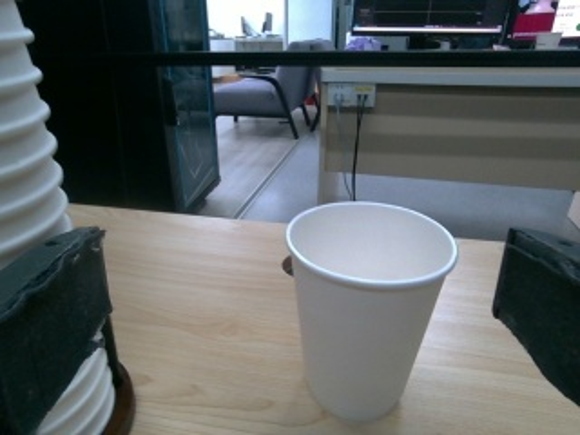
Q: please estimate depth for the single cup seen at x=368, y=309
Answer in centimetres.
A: Roughly 18.1 centimetres
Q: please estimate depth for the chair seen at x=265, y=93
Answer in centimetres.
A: Roughly 319.5 centimetres
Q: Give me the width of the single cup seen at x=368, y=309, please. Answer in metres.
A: Roughly 0.070 metres
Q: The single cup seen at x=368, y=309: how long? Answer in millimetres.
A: Roughly 122 millimetres
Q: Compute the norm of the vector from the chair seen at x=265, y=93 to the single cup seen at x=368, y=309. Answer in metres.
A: Roughly 3.191 metres
